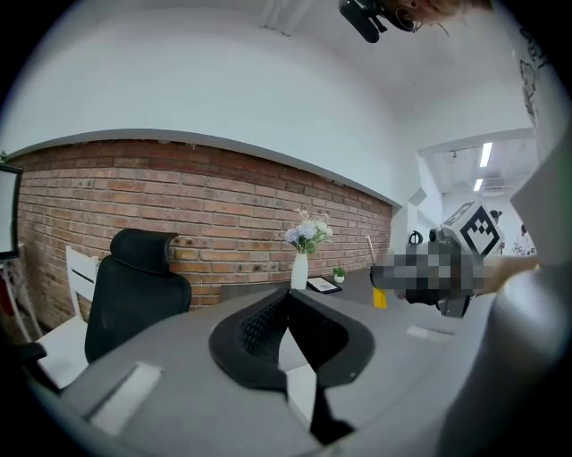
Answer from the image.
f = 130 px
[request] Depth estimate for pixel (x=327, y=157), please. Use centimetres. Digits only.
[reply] 71.0
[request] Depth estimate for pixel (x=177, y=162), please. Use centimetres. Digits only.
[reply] 49.5
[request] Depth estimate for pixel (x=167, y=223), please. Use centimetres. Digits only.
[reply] 49.3
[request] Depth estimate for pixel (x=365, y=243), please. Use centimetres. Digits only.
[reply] 111.5
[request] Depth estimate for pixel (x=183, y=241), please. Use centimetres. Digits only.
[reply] 52.9
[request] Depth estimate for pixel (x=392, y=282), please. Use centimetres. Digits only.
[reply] 14.5
